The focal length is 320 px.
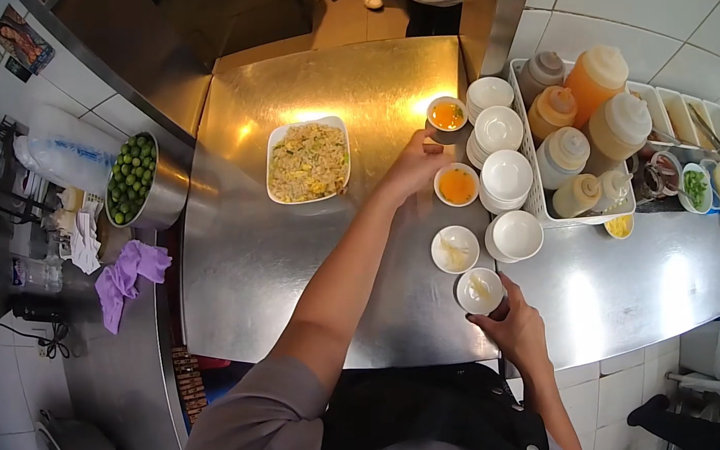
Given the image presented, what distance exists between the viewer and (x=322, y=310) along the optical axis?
370mm

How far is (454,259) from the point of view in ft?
1.535

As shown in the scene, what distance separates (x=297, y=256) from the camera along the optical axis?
0.537 metres

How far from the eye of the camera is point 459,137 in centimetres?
52.5

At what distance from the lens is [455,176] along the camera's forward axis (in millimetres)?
493

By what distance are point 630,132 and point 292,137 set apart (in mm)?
512

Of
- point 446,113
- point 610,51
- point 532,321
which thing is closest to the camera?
point 610,51

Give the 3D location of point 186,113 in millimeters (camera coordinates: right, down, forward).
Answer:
(-403, -240, 604)

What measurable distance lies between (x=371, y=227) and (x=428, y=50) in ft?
1.367

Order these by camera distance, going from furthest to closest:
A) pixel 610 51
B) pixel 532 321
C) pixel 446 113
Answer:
pixel 446 113 > pixel 532 321 > pixel 610 51

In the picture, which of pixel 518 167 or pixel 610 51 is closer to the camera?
pixel 610 51

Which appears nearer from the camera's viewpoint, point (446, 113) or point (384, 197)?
point (384, 197)

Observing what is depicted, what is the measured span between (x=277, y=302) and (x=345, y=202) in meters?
0.208

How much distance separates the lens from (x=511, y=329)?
0.374 meters

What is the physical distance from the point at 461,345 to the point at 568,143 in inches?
13.25

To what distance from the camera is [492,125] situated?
0.418 metres

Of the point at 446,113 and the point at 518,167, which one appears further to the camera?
the point at 446,113

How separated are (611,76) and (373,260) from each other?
0.401 metres

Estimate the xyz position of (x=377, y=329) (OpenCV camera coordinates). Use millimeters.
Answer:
(25, 171, 499)

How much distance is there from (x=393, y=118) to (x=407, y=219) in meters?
0.183

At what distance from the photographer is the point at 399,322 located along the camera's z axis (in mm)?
487

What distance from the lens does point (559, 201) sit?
38.1 cm

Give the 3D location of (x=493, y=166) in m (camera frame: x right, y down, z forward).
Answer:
(0.180, -0.080, 0.397)
